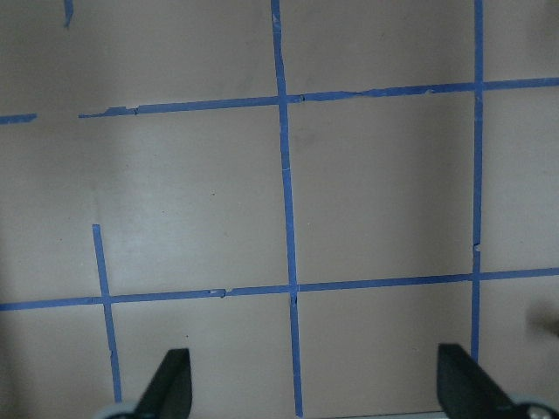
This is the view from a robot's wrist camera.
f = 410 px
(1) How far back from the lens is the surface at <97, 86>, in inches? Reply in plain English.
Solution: The estimated depth of the surface at <97, 86> from the camera is 19.3 in.
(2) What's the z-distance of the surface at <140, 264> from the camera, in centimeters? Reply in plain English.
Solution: The surface at <140, 264> is at a depth of 52.6 cm.
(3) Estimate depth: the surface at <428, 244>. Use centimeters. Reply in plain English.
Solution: The surface at <428, 244> sits 52.0 cm from the camera.
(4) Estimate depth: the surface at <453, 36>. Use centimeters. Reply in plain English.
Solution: Looking through the camera, the surface at <453, 36> is about 48.0 cm away.
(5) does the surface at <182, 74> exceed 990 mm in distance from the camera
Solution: No.
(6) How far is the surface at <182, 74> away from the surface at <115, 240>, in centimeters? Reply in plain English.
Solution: The distance of the surface at <182, 74> from the surface at <115, 240> is about 22.5 cm.
